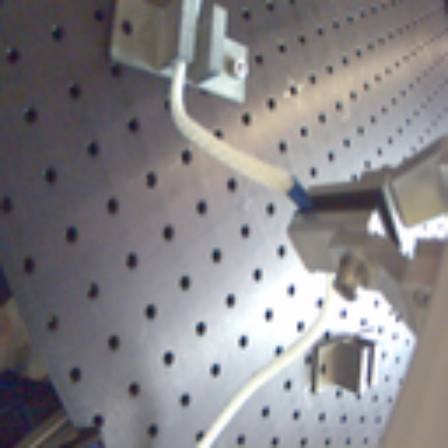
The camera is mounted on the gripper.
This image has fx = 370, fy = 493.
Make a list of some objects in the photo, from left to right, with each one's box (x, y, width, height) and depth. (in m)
1. metal bracket: [112, 0, 136, 102], 0.190 m
2. metal bracket: [312, 336, 66, 56], 0.287 m

